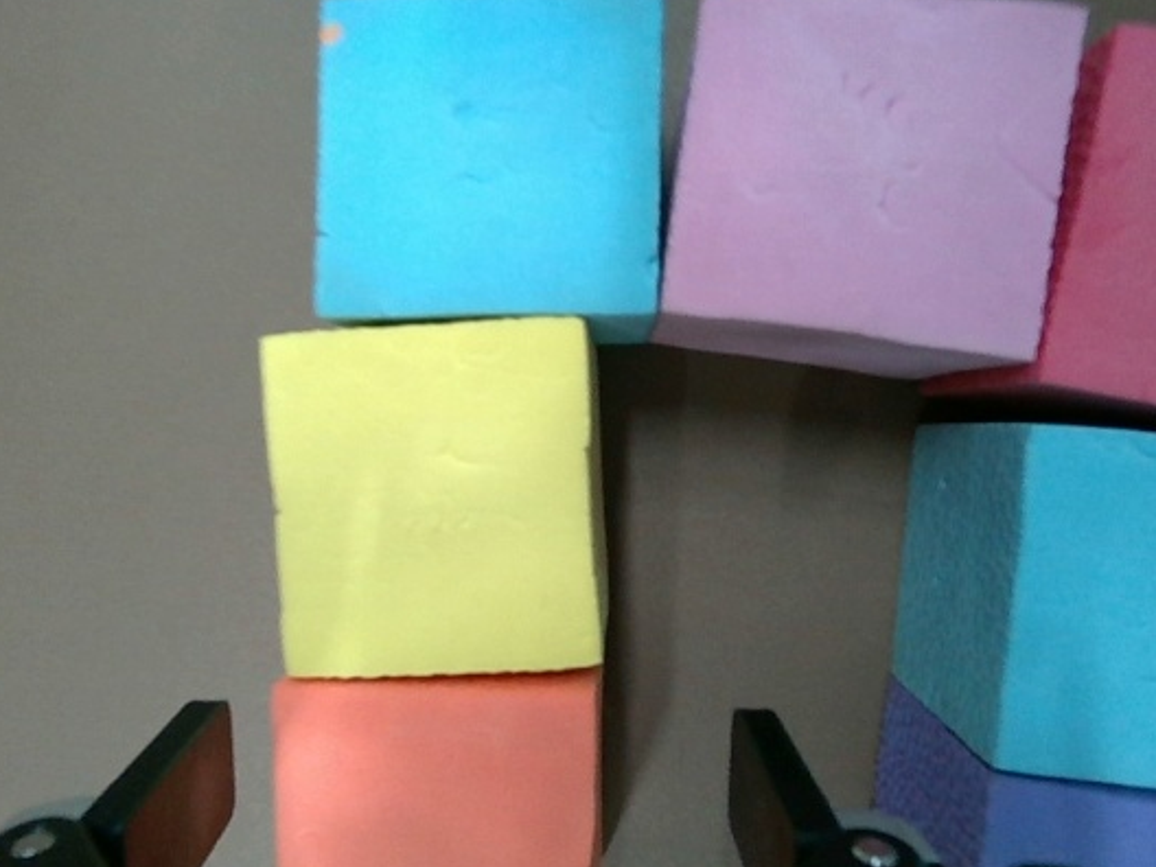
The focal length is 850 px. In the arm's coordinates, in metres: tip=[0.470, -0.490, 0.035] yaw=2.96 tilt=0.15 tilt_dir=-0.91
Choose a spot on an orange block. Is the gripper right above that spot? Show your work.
Orange block: at (441, 815)
Where the gripper would land: (483, 752)
Offset right in the picture ≈ -0.006 m
Offset up in the picture ≈ -0.007 m
Picture right, in the arm's axes = (cos(yaw), sin(yaw)) = (cos(2.96), sin(2.96)) = (-0.984, 0.181)
Picture up, in the arm's axes = (-sin(yaw), cos(yaw)) = (-0.181, -0.984)
Move = offset right × picture right + offset up × picture up = -0.006 × (-0.984, 0.181) + (-0.007) × (-0.181, -0.984) = (0.007, 0.006) m
New position = tip + move = (0.470, -0.490) + (0.007, 0.006) = (0.477, -0.484) m
Distance to move = √(0.007² + 0.006²) = 0.009 m
Lined up (within 0.02 m)? 0.009 < 0.02, so yes
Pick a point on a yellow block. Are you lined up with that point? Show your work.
Yellow block: at (432, 500)
Where the gripper would land: (483, 752)
Offset right in the picture ≈ -0.006 m
Offset up in the picture ≈ 0.050 m
Picture right, in the arm's axes = (cos(yaw), sin(yaw)) = (cos(2.96), sin(2.96)) = (-0.984, 0.181)
Picture up, in the arm's axes = (-sin(yaw), cos(yaw)) = (-0.181, -0.984)
Move = offset right × picture right + offset up × picture up = -0.006 × (-0.984, 0.181) + 0.050 × (-0.181, -0.984) = (-0.003, -0.050) m
New position = tip + move = (0.470, -0.490) + (-0.003, -0.050) = (0.467, -0.540) m
Distance to move = √((-0.003)² + (-0.050)²) = 0.050 m
Lined up (within 0.02 m)? 0.050 ≥ 0.02, so no
